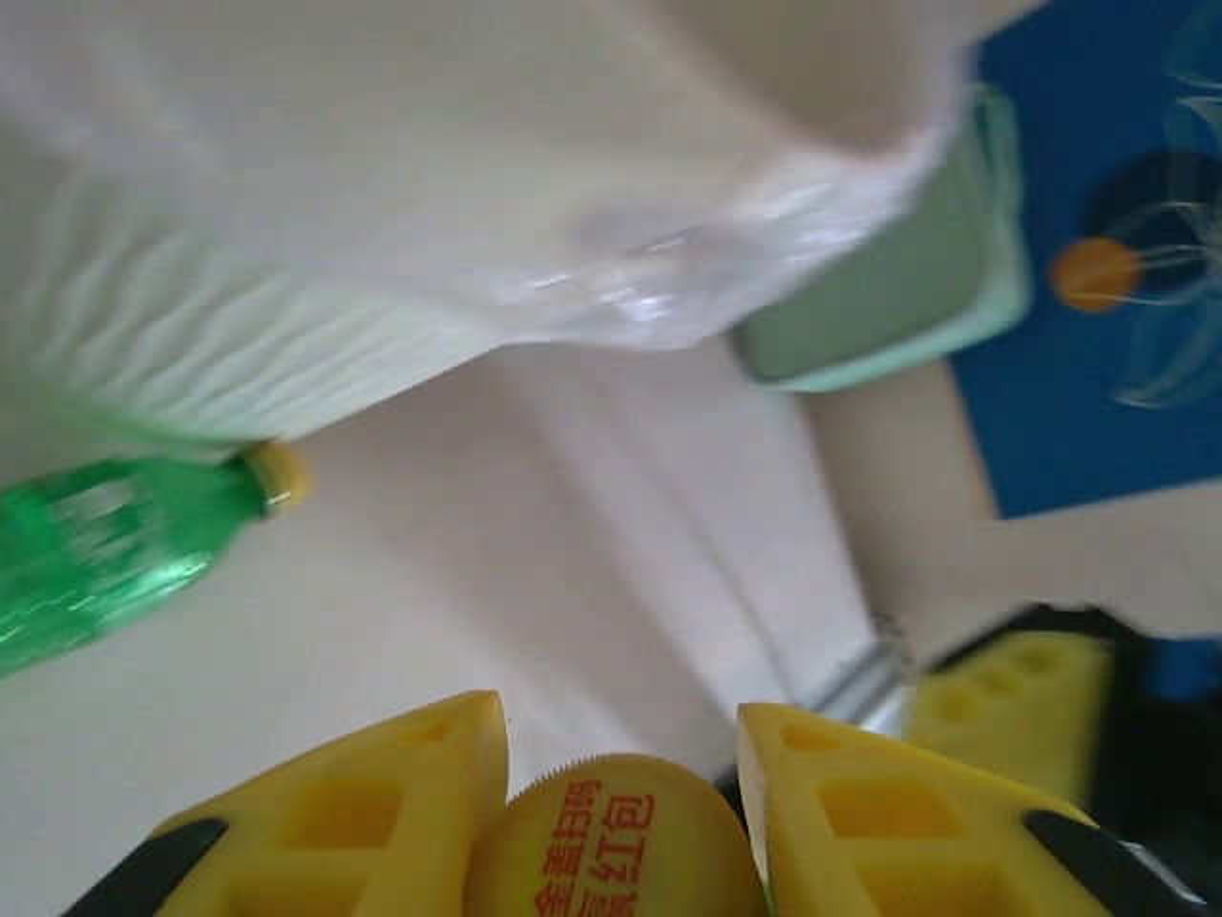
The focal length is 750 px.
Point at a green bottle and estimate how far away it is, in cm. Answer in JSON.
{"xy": [107, 535], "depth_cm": 24.7}
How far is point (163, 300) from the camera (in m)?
0.198
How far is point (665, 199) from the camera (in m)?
0.131
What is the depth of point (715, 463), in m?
0.612
